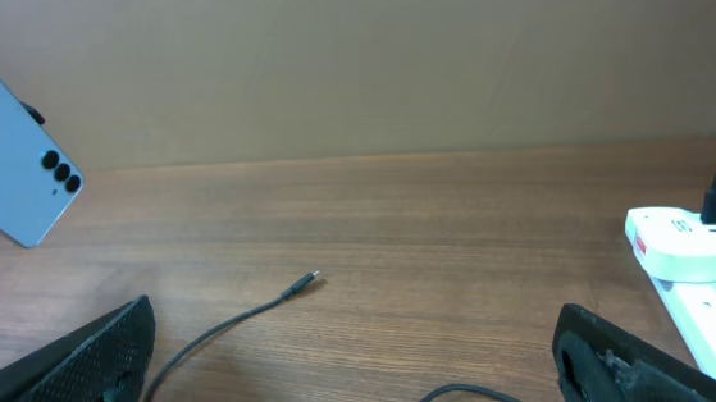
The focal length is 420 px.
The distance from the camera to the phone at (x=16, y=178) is 0.277 meters.
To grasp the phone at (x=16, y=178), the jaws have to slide left.
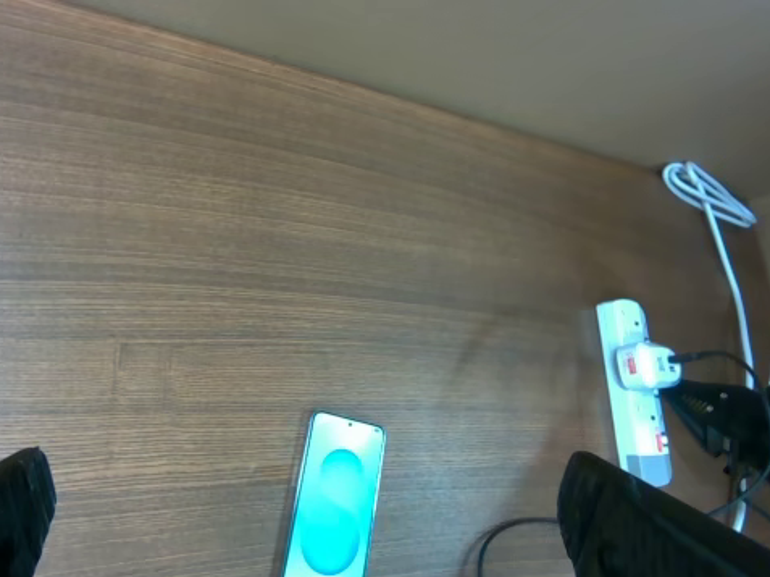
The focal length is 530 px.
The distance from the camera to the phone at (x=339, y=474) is 0.422 meters.
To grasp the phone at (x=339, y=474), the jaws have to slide right.
